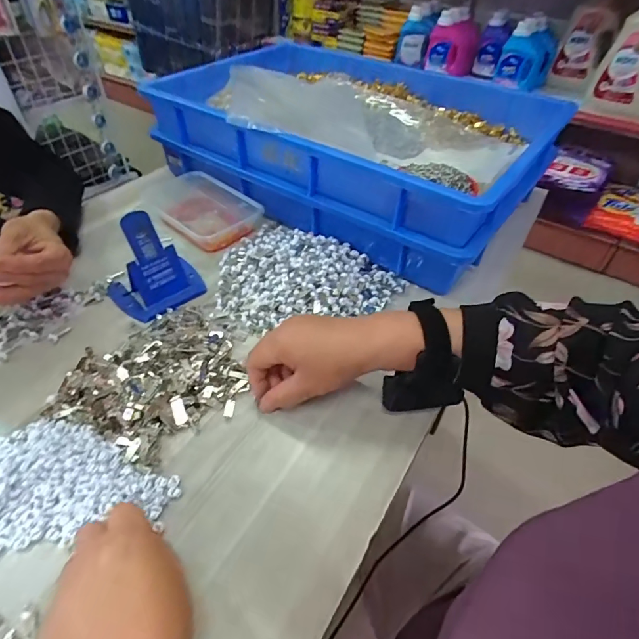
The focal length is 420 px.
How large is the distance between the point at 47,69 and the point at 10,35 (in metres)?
0.144

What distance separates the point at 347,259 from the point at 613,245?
1.382 meters

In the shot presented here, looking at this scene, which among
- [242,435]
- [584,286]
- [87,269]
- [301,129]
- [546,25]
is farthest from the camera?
[584,286]

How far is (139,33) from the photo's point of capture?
2.140 meters

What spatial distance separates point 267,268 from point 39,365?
26.7 cm

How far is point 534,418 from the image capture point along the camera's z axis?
1.215 ft

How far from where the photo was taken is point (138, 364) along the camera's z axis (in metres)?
0.418

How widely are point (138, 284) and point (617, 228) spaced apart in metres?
1.591

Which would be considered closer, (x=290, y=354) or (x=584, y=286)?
(x=290, y=354)

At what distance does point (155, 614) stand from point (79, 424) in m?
0.205

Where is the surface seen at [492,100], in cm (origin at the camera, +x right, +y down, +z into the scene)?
(26.1, -33.2, 63.8)

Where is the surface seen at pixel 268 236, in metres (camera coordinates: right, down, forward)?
(-0.071, -0.116, 0.587)

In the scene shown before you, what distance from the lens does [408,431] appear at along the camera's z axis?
0.395 metres

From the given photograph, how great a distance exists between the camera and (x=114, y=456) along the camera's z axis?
0.358m

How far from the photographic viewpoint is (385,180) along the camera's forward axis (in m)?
0.455

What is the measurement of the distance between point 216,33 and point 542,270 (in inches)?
72.64

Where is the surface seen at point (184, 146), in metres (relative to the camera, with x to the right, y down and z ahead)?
(-0.207, -0.265, 0.641)

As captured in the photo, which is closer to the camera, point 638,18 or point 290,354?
point 290,354

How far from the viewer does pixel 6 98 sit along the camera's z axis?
4.548 ft

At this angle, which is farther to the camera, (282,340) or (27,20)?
(27,20)

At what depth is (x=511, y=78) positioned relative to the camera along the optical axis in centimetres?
135.5

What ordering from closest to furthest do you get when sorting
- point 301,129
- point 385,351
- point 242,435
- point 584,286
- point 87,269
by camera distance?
point 385,351 → point 242,435 → point 87,269 → point 301,129 → point 584,286

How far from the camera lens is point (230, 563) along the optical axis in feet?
1.026
